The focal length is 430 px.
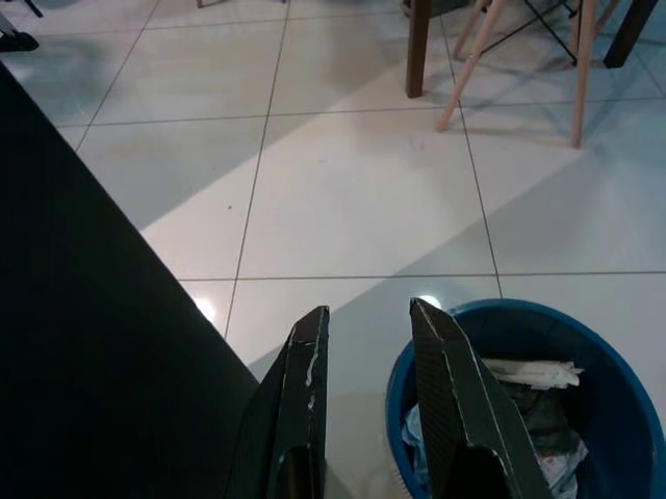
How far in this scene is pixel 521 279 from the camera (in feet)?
2.83

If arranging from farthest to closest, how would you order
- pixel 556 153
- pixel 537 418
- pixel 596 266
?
pixel 556 153 → pixel 596 266 → pixel 537 418

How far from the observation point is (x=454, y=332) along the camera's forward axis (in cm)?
9.0

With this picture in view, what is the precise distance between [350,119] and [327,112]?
70 mm

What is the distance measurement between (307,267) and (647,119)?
3.119 feet

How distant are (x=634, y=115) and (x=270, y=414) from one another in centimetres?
134.1

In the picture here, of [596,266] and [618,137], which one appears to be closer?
[596,266]

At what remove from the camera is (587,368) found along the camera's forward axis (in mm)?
523

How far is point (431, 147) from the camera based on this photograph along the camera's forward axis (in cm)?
108.1

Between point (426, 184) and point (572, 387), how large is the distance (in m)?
0.57

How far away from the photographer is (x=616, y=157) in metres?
1.02

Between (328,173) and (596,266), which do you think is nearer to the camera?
(596,266)

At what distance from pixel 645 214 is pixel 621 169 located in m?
0.13

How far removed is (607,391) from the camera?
0.50 m

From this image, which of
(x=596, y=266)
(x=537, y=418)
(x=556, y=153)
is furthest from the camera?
(x=556, y=153)

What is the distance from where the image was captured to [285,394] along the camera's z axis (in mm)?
77

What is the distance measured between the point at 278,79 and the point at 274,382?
132.3 cm

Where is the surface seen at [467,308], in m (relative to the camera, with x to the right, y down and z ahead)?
(0.161, 0.074, 0.528)

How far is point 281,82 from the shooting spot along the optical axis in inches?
50.14

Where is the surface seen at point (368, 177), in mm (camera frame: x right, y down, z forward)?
(76, -171, 1036)

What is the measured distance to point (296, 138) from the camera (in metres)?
1.13

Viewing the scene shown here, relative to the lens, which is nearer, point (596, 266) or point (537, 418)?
point (537, 418)

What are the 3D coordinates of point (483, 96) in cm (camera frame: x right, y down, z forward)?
(40.5, -42.2, 118.4)
